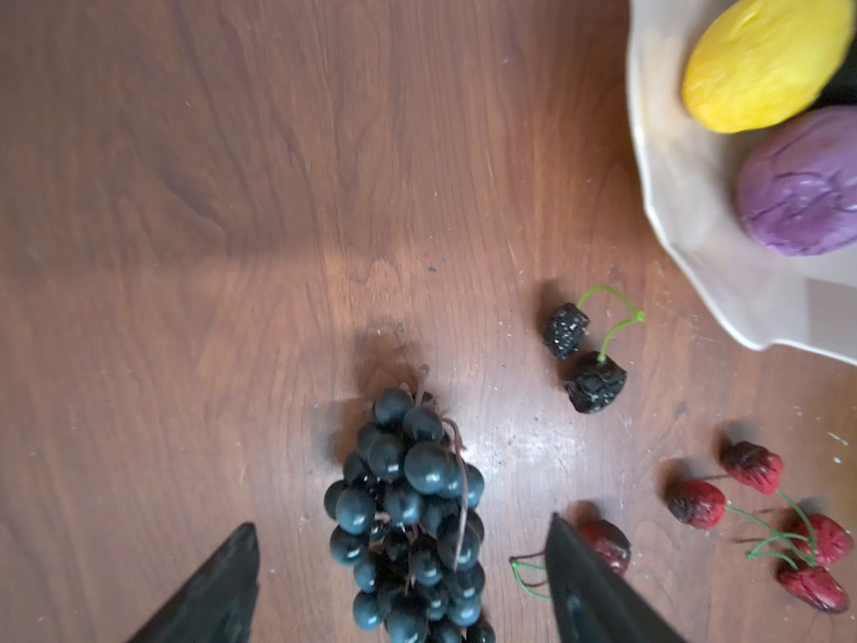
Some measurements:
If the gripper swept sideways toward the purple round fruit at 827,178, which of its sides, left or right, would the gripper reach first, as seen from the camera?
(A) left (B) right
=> (A) left
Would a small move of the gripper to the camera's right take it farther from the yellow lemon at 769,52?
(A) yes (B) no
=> (B) no
